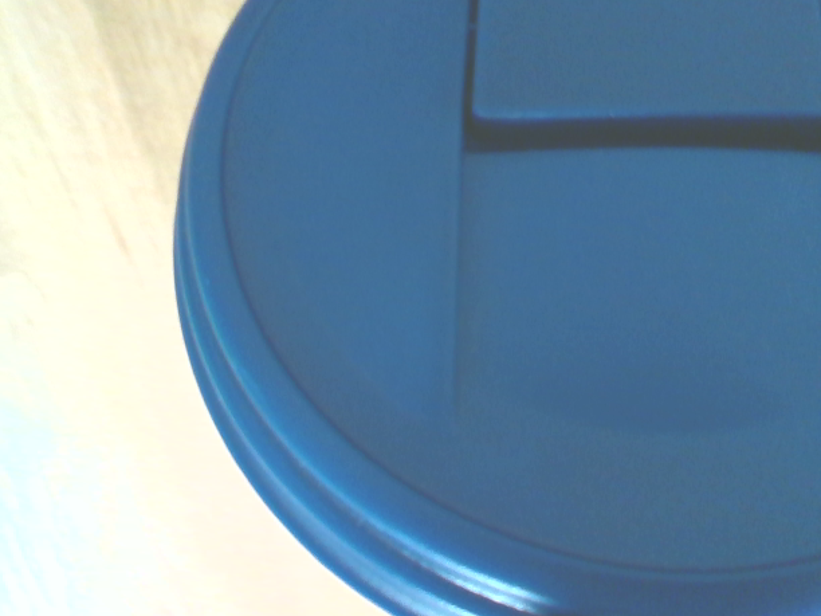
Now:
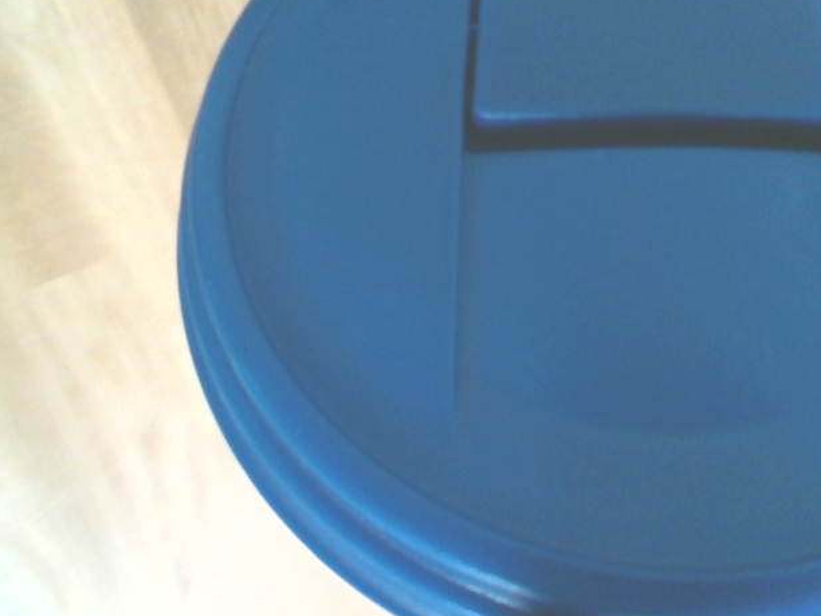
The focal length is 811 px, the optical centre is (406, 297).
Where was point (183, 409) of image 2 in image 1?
[80, 441]
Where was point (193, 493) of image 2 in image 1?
[83, 518]
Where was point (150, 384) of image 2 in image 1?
[44, 412]
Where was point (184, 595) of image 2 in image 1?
[63, 604]
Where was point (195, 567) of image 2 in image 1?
[77, 582]
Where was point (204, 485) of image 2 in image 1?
[96, 512]
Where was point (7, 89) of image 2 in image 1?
out of view
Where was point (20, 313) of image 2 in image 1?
out of view
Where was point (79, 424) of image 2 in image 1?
out of view
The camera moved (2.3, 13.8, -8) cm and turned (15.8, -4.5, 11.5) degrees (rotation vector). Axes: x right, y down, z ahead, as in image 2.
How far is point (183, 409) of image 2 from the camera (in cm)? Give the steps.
Same point in image 1: (80, 441)
Lens distortion: small
Corrected for the turn = (80, 441) rotated by (-15.8, 4.5, -11.5) degrees = (183, 744)
Disparity in y = 744 - 409 = 335 px
Pixels from centre = 744 - 297 = 447 px
Depth = (focal length * move down - pixels from centre * move ahead) / disparity = (811 * 13.8 - 447 * (-8)) / 335 = (11191.8 - (-3576)) / 335 = 14767.8 / 335 = 44.1 cm
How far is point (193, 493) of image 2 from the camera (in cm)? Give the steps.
Same point in image 1: (83, 518)
Lens distortion: small
Corrected for the turn = (83, 518) rotated by (-15.8, 4.5, -11.5) degrees = (196, 837)
Disparity in y = 837 - 493 = 344 px
Pixels from centre = 837 - 297 = 540 px
Depth = (focal length * move down - pixels from centre * move ahead) / disparity = (811 * 13.8 - 540 * (-8)) / 344 = (11191.8 - (-4320)) / 344 = 15511.8 / 344 = 45.1 cm
